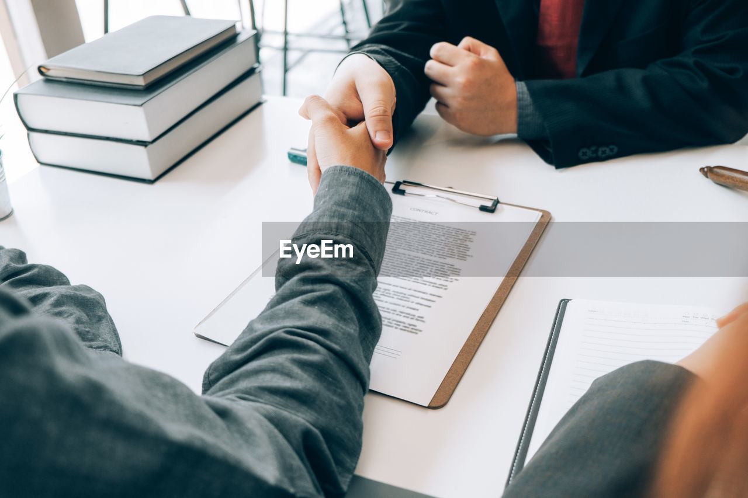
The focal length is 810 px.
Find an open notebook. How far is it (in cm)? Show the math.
Pixel: (602, 354)
Edge pixels: (509, 471), (708, 308)
Apparent size = sqrt((708 - 509)^2 + (471 - 308)^2) = 257 px
True size ≈ 21.2 cm
Distance = focal length * true size / apparent size = 810 * 21.2 / 257 = 66.8 cm
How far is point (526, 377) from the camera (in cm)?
67.2
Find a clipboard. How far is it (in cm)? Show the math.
Pixel: (483, 317)
Edge pixels: (199, 335), (528, 258)
Apparent size = sqrt((528 - 199)^2 + (335 - 258)^2) = 338 px
True size ≈ 31.6 cm
Distance = focal length * true size / apparent size = 810 * 31.6 / 338 = 75.7 cm
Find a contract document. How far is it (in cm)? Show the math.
Pixel: (416, 288)
Edge pixels: (200, 335), (539, 234)
Apparent size = sqrt((539 - 200)^2 + (335 - 234)^2) = 354 px
True size ≈ 33.2 cm
Distance = focal length * true size / apparent size = 810 * 33.2 / 354 = 76.0 cm
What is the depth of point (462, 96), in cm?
100.9
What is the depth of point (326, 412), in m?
0.580
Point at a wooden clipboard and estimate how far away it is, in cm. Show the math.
Pixel: (488, 314)
Edge pixels: (435, 407), (546, 212)
Apparent size = sqrt((546 - 435)^2 + (407 - 212)^2) = 224 px
True size ≈ 19.7 cm
Distance = focal length * true size / apparent size = 810 * 19.7 / 224 = 71.2 cm
